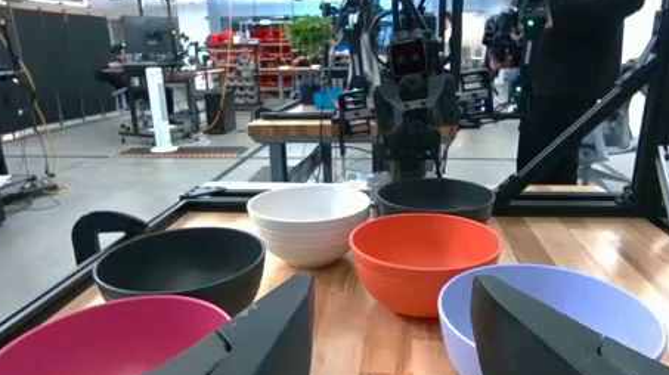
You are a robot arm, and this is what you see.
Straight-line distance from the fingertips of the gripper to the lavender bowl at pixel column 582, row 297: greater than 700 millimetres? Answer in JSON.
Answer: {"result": false}
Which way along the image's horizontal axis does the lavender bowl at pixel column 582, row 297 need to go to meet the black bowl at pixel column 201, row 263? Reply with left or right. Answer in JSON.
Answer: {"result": "left"}
